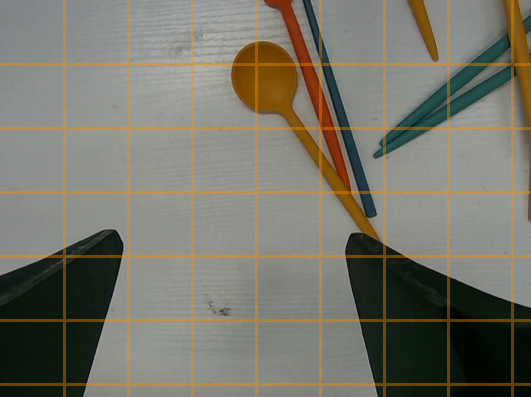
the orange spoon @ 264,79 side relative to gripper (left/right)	right
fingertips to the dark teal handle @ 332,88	14.9 cm
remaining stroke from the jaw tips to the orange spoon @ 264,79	13.5 cm
